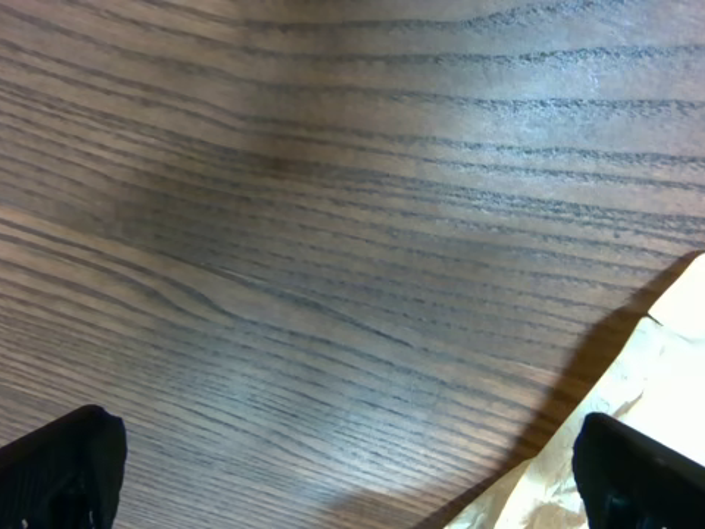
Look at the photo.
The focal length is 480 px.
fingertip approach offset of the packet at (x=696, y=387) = 5.1 cm
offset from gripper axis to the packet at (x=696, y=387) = 11.6 cm to the right, then 3.2 cm down
